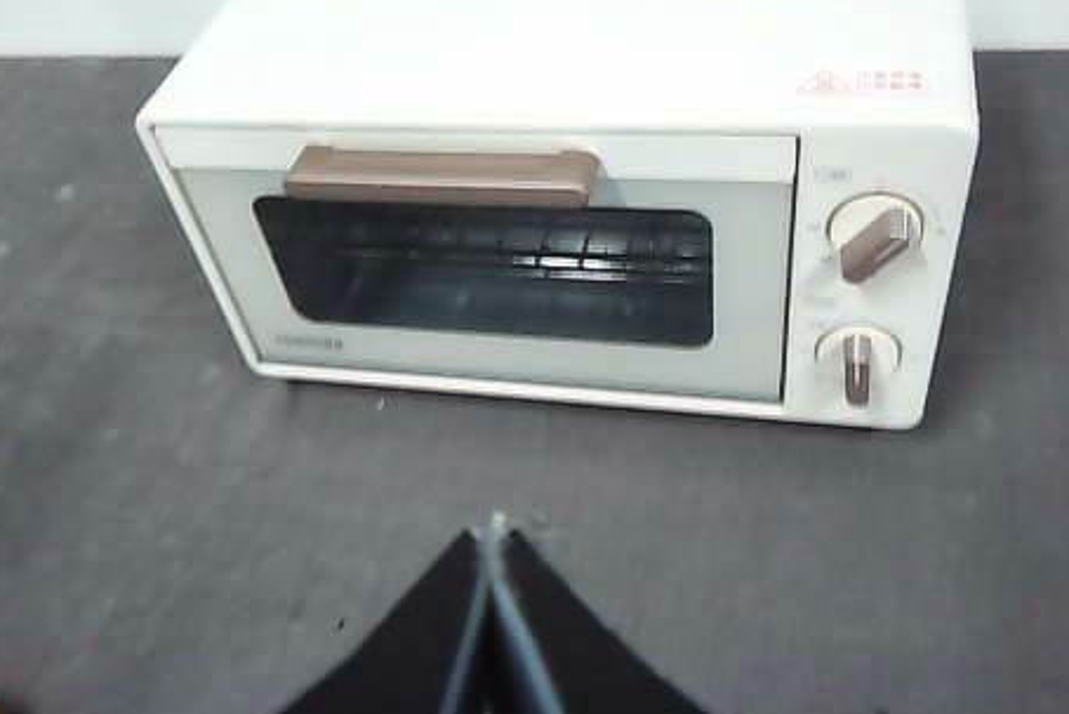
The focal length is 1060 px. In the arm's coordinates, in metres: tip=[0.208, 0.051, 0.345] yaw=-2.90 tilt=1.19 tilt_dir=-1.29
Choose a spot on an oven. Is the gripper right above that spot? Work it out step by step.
Oven: pixel (570, 168)
Spot straight below the gripper: below the image
Error right in the image ≈ 0.019 m
Error up in the image ≈ 0.286 m
Image right, in the arm's axes = (cos(yaw), sin(yaw)) = (cos(-2.90), sin(-2.90)) = (-0.971, -0.239)
Image up, in the arm's axes = (-sin(yaw), cos(yaw)) = (0.239, -0.971)
Move = error right × image right + error up × image up = 0.019 × (-0.971, -0.239) + 0.286 × (0.239, -0.971) = (0.050, -0.282) m
Target = tip + move = (0.208, 0.051) + (0.050, -0.282) = (0.258, -0.231) m
Distance to move = √(0.050² + (-0.282)²) = 0.286 m
Lined up (within 0.02 m)? 0.286 ≥ 0.02, so no
